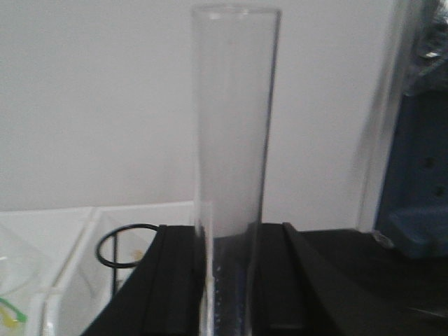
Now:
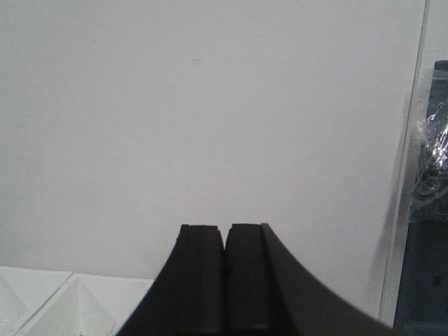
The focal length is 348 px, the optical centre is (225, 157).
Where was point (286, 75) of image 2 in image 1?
out of view
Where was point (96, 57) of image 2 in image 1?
out of view
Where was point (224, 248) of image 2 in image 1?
on the gripper
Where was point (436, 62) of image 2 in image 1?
out of view
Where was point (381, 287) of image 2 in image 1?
[365, 177]
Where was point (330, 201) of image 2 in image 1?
[308, 83]
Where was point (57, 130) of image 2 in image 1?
out of view
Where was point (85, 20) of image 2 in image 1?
out of view
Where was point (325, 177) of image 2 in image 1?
[302, 51]
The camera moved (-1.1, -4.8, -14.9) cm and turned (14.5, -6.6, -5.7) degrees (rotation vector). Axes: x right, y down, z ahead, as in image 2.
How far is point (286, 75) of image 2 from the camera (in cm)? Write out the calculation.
Match in image 1: out of view, so can't triangulate
Estimated depth ≈ 64.8 cm
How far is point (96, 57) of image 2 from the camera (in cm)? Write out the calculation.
Match in image 1: out of view, so can't triangulate
Estimated depth ≈ 66.2 cm
